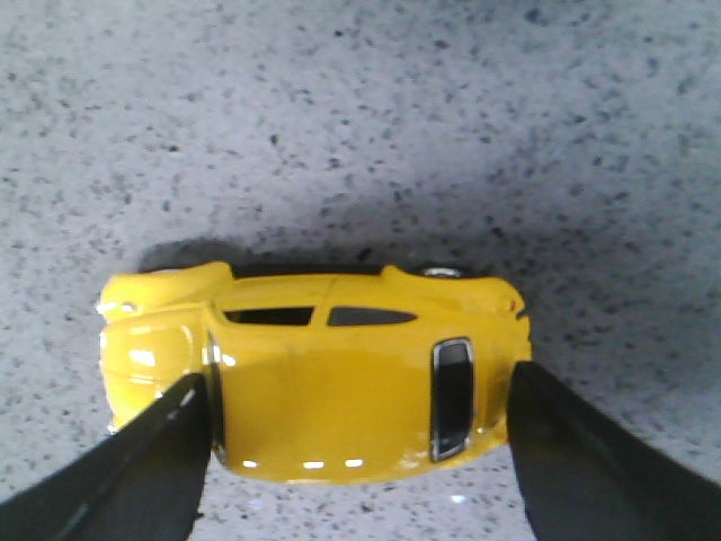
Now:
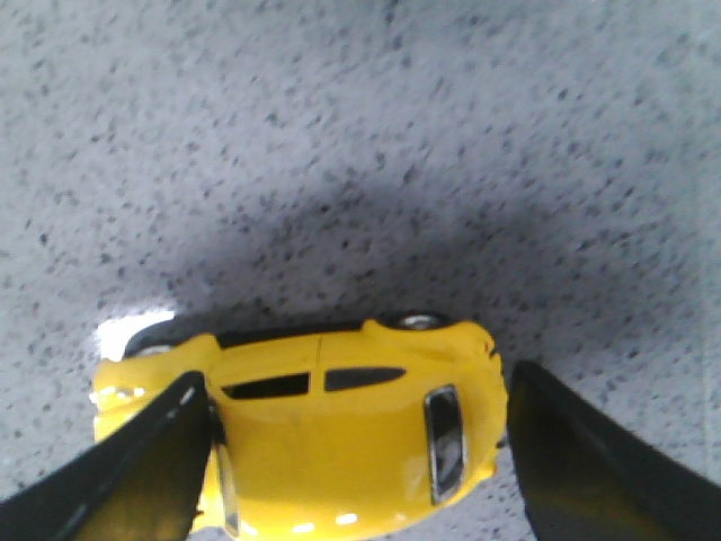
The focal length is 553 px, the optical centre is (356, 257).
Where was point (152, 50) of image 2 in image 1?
out of view
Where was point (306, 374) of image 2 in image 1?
moved
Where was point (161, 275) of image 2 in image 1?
[388, 184]
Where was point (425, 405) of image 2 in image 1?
moved
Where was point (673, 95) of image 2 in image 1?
out of view
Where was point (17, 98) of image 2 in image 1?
out of view
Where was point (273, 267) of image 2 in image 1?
[509, 182]
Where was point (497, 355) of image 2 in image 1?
moved
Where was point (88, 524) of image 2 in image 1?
on the gripper
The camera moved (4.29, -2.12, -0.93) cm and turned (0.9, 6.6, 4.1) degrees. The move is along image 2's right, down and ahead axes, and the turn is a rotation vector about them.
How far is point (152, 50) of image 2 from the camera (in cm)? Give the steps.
Same point in image 1: out of view, so can't triangulate
Estimated depth ~ 14.1 cm
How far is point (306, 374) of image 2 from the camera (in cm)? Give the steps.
Same point in image 1: it moved, so can't triangulate
Estimated depth ~ 11.5 cm
